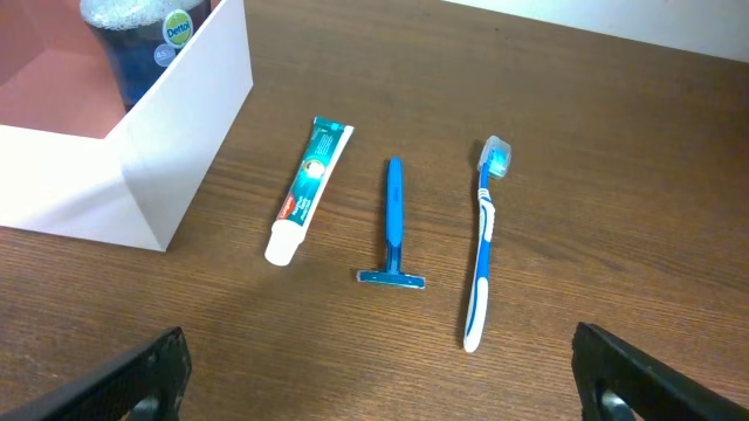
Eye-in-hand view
The toothbrush at (x=497, y=151), left or right of the fingertips, and how much (inches)? Reply in plain English.
My estimate is 4.2 in to the right.
Distance between end-effector fingertips and the long blue handle at (x=393, y=202) (inches)? Reply in plain English.
About 7.1 in.
How far must you still advance to be level with the toothbrush at (x=497, y=151) (inches)? Reply in plain English.
The toothbrush at (x=497, y=151) is 9.6 in ahead.
